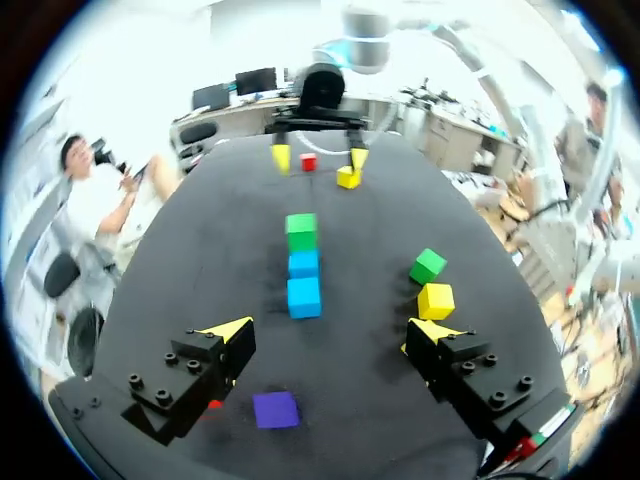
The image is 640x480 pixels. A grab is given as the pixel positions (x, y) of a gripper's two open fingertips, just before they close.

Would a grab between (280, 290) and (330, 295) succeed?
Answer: Yes

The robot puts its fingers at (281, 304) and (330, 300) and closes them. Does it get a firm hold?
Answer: Yes

